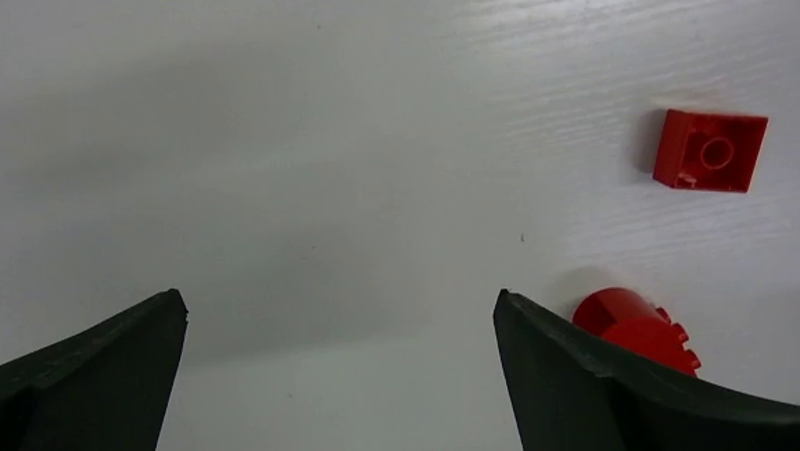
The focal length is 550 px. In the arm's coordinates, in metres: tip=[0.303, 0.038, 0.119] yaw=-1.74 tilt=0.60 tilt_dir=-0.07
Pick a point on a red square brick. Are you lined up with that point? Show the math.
Red square brick: at (710, 151)
Going straight down, the gripper lands at: (363, 210)
Offset right in the picture ≈ 0.145 m
Offset up in the picture ≈ 0.029 m
Picture right, in the arm's axes = (cos(yaw), sin(yaw)) = (cos(-1.74), sin(-1.74)) = (-0.168, -0.986)
Picture up, in the arm's axes = (-sin(yaw), cos(yaw)) = (0.986, -0.168)
Move = offset right × picture right + offset up × picture up = 0.145 × (-0.168, -0.986) + 0.029 × (0.986, -0.168) = (0.004, -0.148) m
New position = tip + move = (0.303, 0.038) + (0.004, -0.148) = (0.307, -0.110) m
Distance to move = √(0.004² + (-0.148)²) = 0.148 m
Lined up (within 0.02 m)? 0.148 ≥ 0.02, so no
